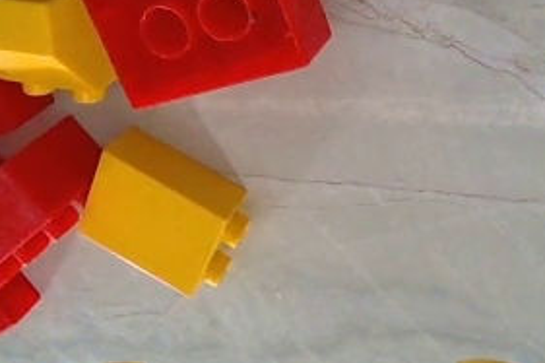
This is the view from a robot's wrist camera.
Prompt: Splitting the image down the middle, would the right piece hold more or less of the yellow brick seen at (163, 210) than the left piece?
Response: Less

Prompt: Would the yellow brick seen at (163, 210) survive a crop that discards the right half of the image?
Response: Yes

